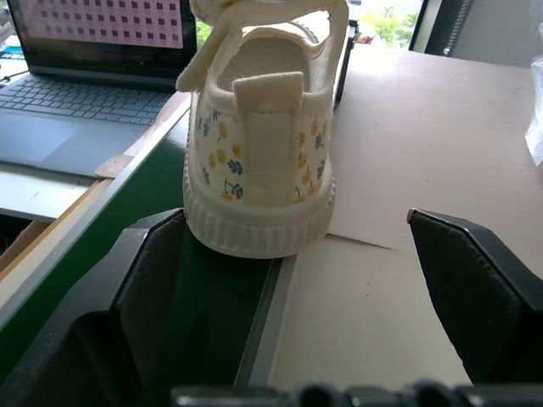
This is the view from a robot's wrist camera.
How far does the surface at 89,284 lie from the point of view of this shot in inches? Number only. 2.5
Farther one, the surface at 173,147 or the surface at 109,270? surface at 173,147
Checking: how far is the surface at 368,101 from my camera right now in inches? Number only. 14.1
